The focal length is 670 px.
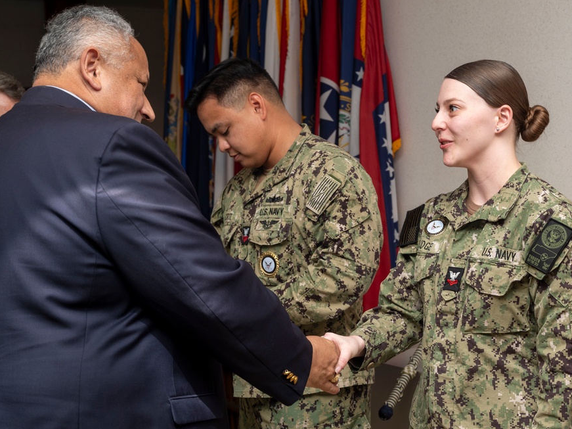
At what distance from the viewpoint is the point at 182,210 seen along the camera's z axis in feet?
3.99

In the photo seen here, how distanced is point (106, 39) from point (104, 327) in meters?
0.65

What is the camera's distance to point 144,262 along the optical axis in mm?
1184

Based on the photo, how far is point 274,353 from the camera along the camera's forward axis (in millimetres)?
1346

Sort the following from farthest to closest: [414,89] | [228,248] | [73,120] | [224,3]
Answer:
1. [224,3]
2. [414,89]
3. [228,248]
4. [73,120]

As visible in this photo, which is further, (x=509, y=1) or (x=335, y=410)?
(x=509, y=1)

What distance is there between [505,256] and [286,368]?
1.92 ft

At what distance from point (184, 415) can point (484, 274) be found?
2.50ft

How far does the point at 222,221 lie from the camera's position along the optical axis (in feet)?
8.20

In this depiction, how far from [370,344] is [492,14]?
5.60ft

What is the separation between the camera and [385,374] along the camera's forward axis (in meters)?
3.11

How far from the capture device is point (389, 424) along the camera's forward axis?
2.73 metres

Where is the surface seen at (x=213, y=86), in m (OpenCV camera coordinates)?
(-0.25, -0.45, 2.33)

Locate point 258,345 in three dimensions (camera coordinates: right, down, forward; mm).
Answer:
(-54, 256, 1309)

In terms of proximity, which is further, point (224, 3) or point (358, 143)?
point (224, 3)

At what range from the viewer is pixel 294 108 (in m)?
3.45

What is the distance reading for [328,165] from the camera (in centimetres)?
212

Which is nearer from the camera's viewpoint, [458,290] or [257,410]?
[458,290]

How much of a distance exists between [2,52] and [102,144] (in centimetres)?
594

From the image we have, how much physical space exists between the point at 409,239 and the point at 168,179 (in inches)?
31.7

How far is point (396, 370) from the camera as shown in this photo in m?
3.12

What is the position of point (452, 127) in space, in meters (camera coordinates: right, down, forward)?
(0.41, -0.22, 1.65)

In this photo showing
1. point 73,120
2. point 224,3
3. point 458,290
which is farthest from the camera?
point 224,3
